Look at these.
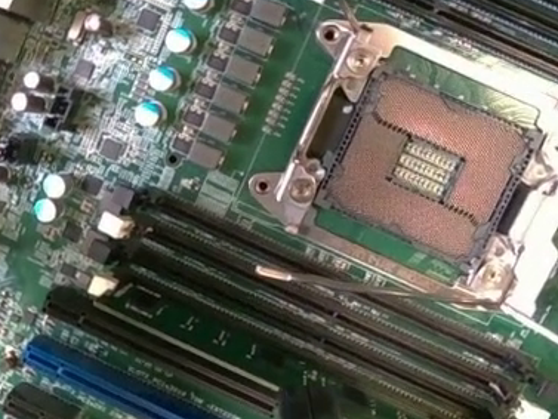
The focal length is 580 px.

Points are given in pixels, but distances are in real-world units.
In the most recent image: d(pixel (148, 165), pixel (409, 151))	9.0 cm.
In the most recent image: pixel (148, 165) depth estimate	20.3 cm.
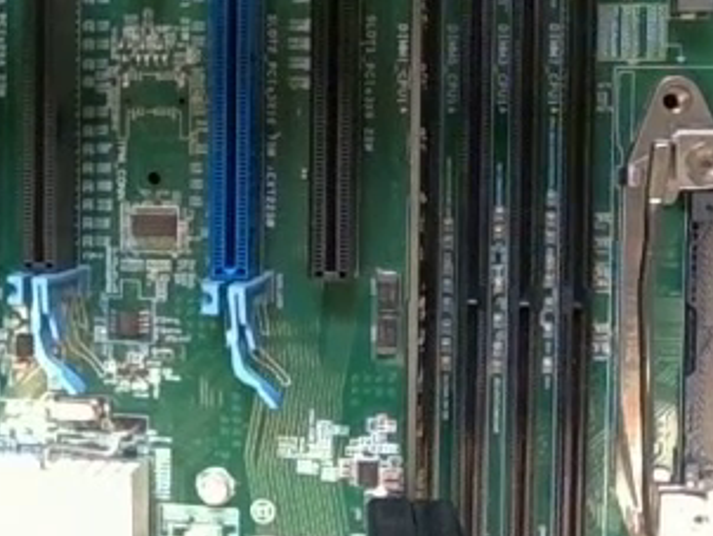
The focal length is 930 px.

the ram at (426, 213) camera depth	19.0 cm.
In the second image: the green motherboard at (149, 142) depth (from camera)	19.7 cm.
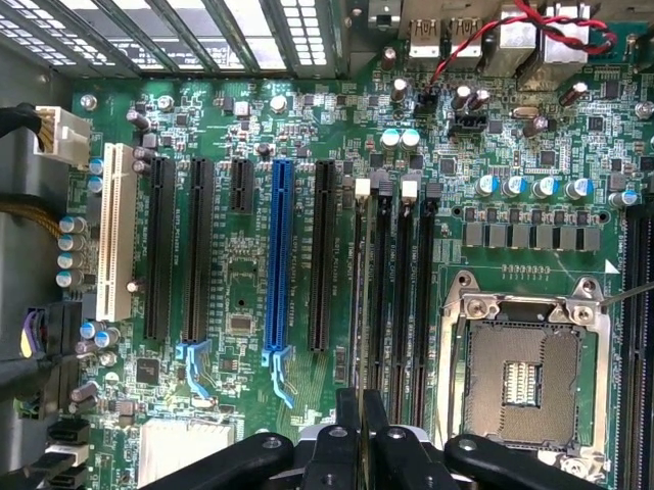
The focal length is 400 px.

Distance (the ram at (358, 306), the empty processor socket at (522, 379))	8.4 cm.
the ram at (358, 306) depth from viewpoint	19.4 cm.
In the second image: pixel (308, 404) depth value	20.0 cm.
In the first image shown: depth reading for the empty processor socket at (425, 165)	19.8 cm.
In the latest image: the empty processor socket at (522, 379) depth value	18.7 cm.
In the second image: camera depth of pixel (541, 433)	19.3 cm.
